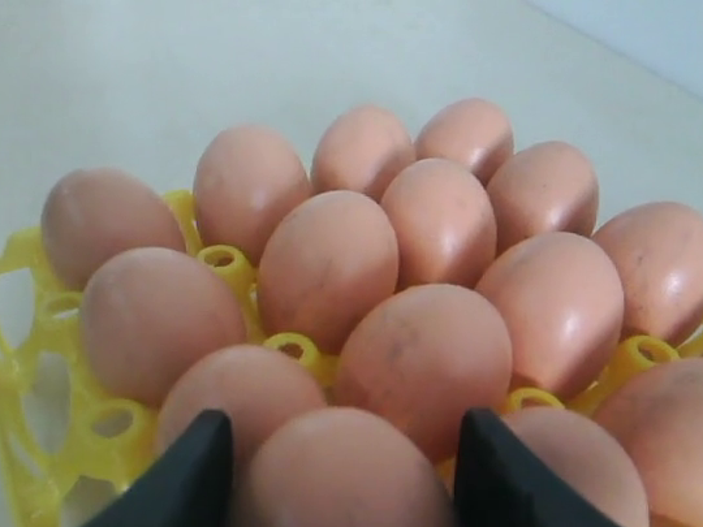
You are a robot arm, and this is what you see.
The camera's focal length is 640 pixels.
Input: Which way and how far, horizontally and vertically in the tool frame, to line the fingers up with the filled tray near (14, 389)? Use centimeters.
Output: 9.9 centimeters to the left, 2.4 centimeters down
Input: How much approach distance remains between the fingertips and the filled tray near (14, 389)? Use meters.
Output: 0.070 meters
